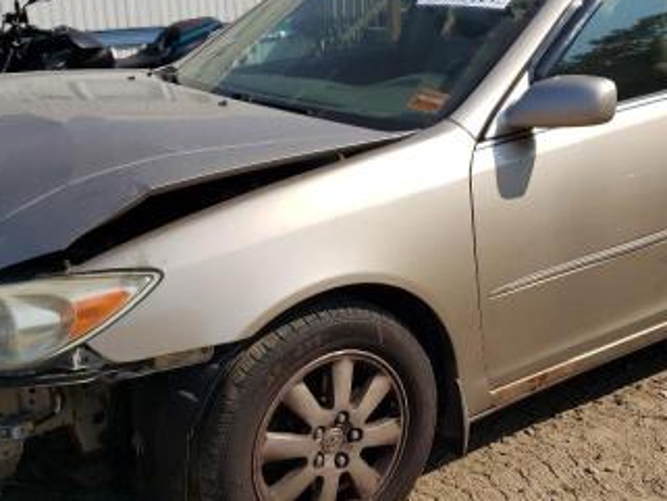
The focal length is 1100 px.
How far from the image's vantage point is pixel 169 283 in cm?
262

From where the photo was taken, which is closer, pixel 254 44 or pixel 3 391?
pixel 3 391

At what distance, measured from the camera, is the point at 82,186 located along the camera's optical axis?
2756 millimetres

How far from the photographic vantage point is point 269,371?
2735 millimetres

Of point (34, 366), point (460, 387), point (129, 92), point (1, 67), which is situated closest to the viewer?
point (34, 366)

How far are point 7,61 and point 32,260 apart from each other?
4.78 metres

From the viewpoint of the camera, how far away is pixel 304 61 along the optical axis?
12.4ft

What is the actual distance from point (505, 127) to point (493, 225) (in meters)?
0.29

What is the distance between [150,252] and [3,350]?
39 centimetres

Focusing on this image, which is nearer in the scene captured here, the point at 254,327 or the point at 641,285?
the point at 254,327

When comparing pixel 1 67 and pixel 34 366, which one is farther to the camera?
pixel 1 67

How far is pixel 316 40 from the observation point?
12.6ft

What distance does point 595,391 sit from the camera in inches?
159

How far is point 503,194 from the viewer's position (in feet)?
10.3

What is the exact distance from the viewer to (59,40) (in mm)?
6995

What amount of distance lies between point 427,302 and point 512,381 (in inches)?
19.3

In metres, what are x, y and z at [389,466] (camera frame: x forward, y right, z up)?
(3.08, 0.16, -0.61)

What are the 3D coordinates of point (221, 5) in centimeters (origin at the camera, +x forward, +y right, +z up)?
(1128, -112, 247)

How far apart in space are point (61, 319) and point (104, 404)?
0.31 m

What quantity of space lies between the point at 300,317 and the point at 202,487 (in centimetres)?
49

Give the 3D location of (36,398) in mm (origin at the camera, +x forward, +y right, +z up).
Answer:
(2640, -693, -347)

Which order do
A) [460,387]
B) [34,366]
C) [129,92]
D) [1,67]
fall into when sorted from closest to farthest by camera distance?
[34,366]
[460,387]
[129,92]
[1,67]

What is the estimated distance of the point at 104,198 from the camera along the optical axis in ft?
8.72
